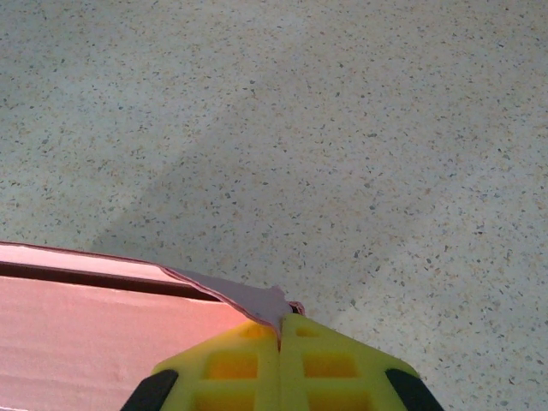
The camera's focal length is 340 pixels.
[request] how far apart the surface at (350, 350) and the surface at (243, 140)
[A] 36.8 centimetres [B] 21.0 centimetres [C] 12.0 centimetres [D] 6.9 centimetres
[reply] [B] 21.0 centimetres
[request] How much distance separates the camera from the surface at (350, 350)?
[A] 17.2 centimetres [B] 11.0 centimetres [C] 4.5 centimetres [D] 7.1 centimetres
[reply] [D] 7.1 centimetres
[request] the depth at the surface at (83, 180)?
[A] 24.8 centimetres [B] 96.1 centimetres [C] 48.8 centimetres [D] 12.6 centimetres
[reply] [A] 24.8 centimetres
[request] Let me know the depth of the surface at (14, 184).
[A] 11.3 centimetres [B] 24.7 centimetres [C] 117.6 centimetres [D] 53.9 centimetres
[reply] [B] 24.7 centimetres
